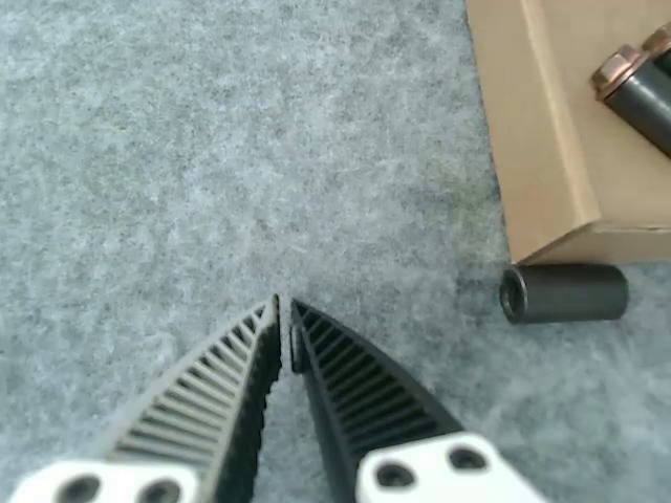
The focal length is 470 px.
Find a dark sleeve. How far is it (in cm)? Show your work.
Position in the image: (564, 293)
Edge pixels: (562, 264), (565, 321)
Size in pixels = sqrt((565 - 562)^2 + (321 - 264)^2) = 57 px
Physical size: about 1.6 cm
Depth = focal length * physical size / size in pixels = 470 * 1.6 / 57 = 13.2 cm
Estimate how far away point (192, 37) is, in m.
0.166
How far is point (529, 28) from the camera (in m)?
0.134
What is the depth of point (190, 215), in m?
0.149
